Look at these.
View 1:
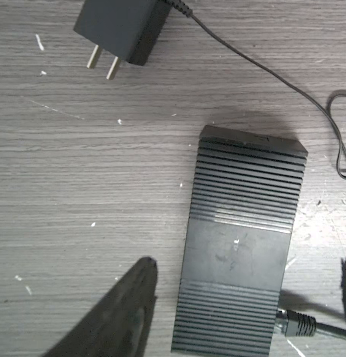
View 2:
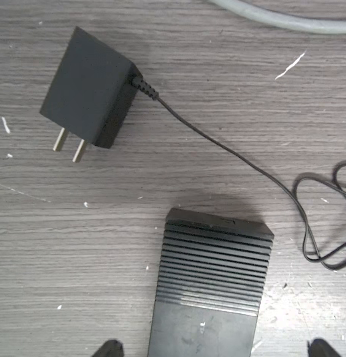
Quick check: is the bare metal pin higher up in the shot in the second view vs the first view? no
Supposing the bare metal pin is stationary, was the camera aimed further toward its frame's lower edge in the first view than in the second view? yes
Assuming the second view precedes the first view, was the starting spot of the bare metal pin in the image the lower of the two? yes
